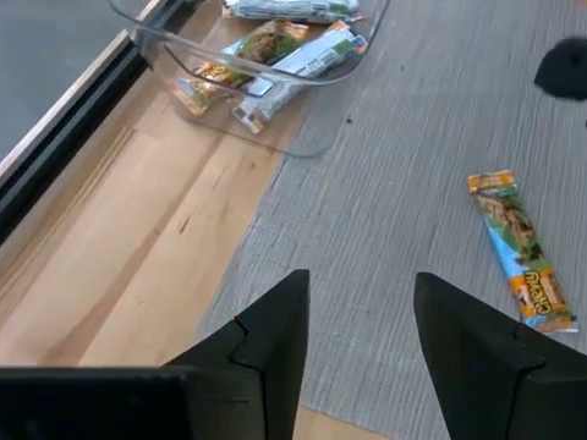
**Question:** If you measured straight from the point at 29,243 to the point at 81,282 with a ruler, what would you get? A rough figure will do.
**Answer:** ~0.05 meters

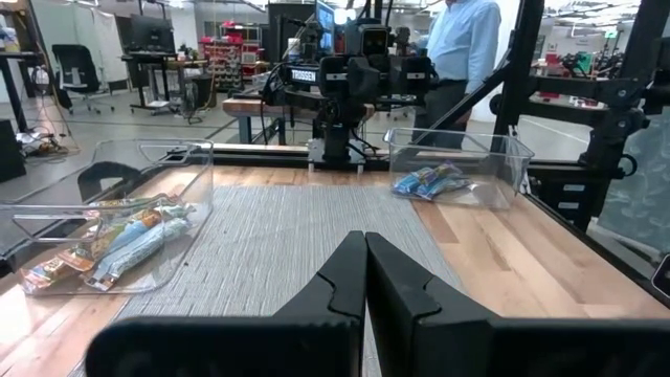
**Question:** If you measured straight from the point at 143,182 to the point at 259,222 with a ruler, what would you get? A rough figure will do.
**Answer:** ~0.29 meters

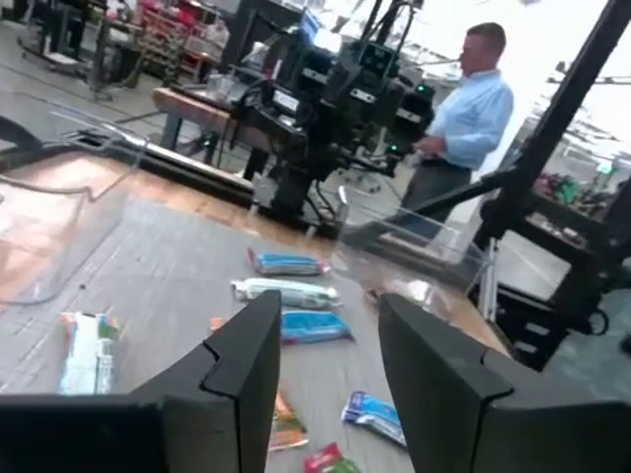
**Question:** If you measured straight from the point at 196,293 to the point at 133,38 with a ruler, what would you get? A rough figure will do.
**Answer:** ~4.68 meters

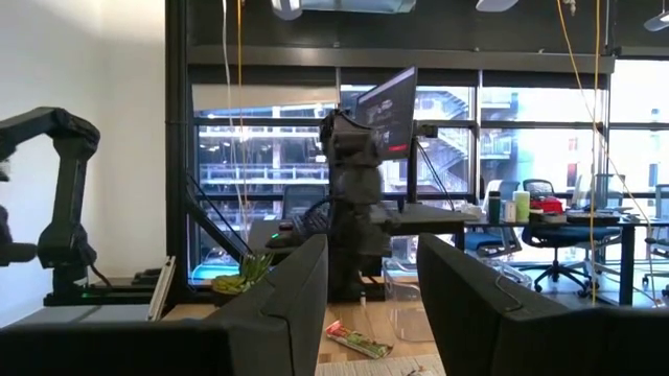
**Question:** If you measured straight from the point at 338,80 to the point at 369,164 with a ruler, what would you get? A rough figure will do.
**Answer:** ~3.26 meters

